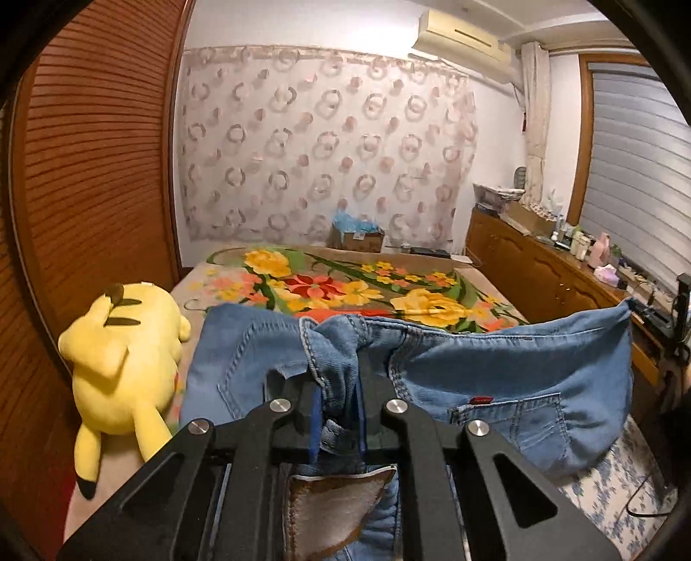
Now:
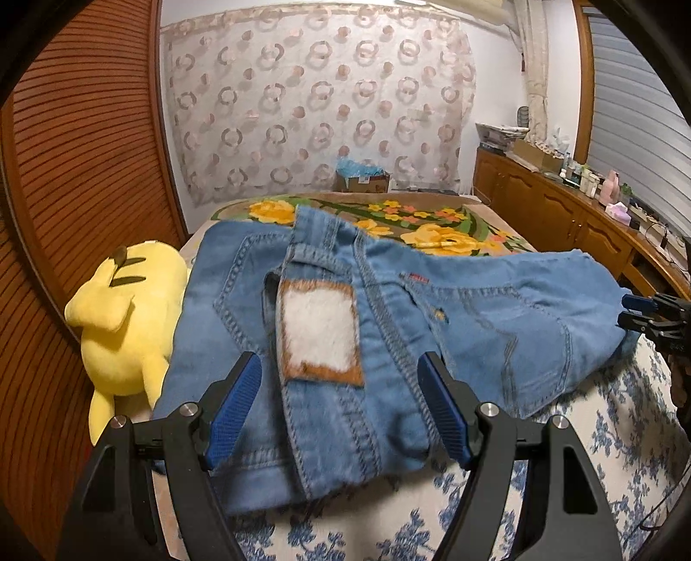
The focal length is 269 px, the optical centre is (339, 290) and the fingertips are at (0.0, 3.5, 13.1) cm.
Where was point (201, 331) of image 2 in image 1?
[204, 409]
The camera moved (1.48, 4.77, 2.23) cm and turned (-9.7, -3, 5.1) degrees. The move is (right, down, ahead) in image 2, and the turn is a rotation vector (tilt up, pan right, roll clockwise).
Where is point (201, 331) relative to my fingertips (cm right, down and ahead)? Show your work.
Same point in image 1: (204, 409)
Lens distortion: too large to triangulate
Depth by eye ~ 19.0 cm
Right of the camera ~ -10.8 cm
Down from the camera ~ 3.3 cm
Offset = (right, down, depth) - fingertips = (-10.8, 3.3, 19.0) - (0.0, 3.5, 13.1) = (-10.8, -0.2, 5.9) cm
Is that point where the fingertips would close? no
